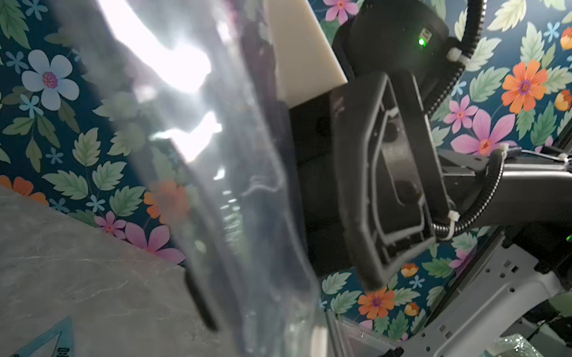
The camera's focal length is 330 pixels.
The point at (535, 28) sits 60.3 centimeters from the camera.
Along the camera's viewing axis, the point at (411, 296) is 77.6 centimeters out.
distance from the point at (562, 172) to the point at (461, 110) is roughly 38.3 centimeters
The z-distance from the camera to the point at (561, 286) is 33.5 centimeters.
From the lens, the point at (461, 110) is about 64.0 centimeters away.
The depth of the point at (13, 94) is 60.5 centimeters.
The distance from the camera to the point at (562, 172) comes out to 28.6 centimeters.
